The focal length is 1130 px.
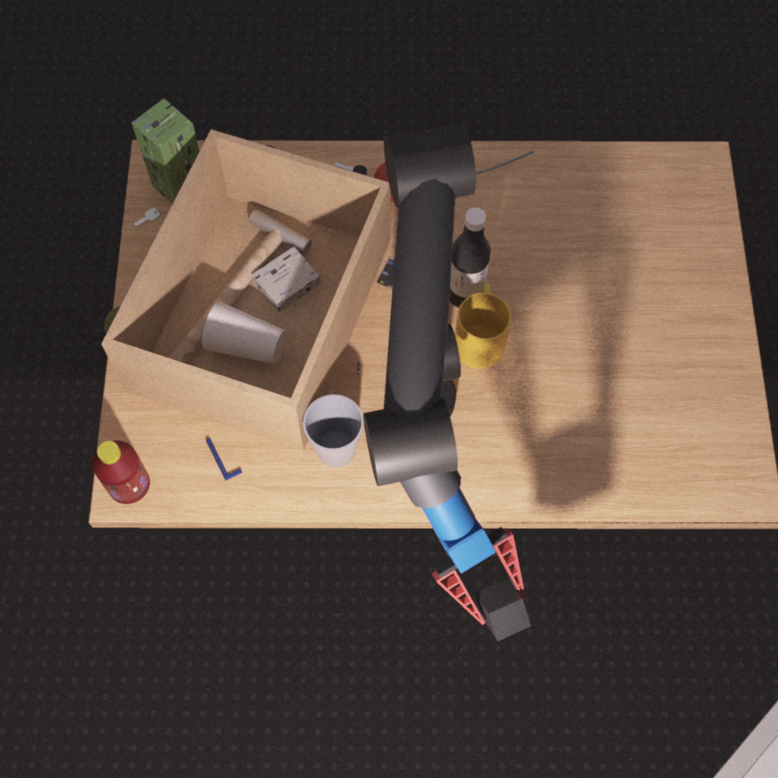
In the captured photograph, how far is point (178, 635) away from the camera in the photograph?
235.4 centimetres

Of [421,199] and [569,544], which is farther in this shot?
[569,544]

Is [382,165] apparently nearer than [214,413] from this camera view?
No

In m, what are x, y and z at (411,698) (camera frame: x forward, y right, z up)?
(2.304, 0.045, -0.632)

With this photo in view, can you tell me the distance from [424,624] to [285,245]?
2.995 feet

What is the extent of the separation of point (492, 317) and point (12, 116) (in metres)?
1.687

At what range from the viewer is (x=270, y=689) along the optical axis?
231.0 centimetres

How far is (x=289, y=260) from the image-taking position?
6.035 feet

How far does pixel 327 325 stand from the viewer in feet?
5.361

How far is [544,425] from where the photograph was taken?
5.759 ft

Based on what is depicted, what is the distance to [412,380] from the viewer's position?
1.197 m

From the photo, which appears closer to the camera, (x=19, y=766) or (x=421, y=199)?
(x=421, y=199)

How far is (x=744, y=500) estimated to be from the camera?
1.706 metres

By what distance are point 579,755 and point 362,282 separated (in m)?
1.111

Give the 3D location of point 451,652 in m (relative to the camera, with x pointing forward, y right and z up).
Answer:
(2.342, 0.130, -0.547)

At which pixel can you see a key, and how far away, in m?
(148,216), 1.904 m

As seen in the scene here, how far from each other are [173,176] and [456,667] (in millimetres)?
1156

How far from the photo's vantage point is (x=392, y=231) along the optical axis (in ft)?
6.227
